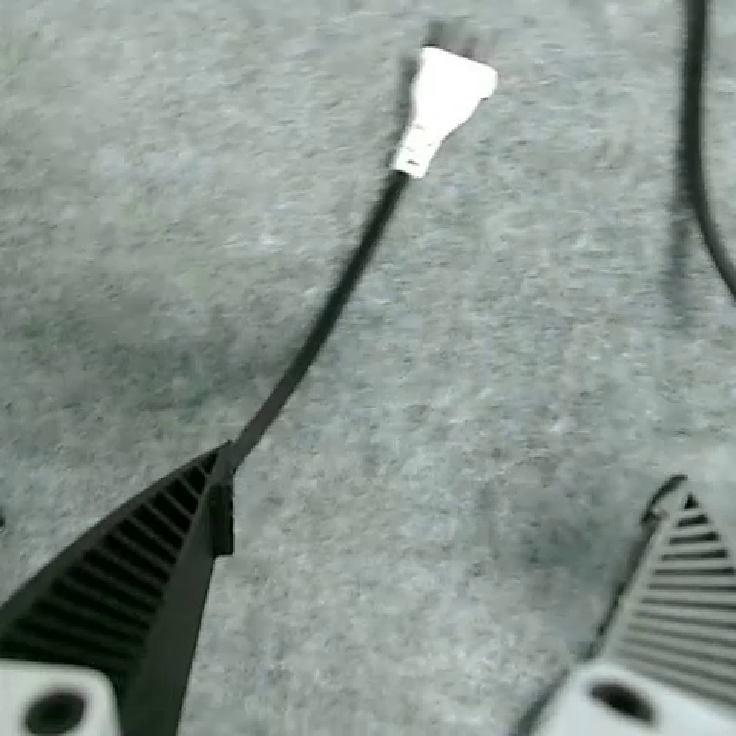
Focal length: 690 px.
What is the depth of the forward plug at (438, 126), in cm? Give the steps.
Real size ≈ 3.7 cm
Edges: (422, 176), (462, 57)
Size in pixels = √((462 − 422)² + (176 − 57)²) = 126 px
Depth = focal length × real size / size in pixels = 690 × 3.7 / 126 = 20.3 cm
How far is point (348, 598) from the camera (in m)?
0.204
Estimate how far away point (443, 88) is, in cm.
21.2
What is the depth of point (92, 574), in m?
0.095
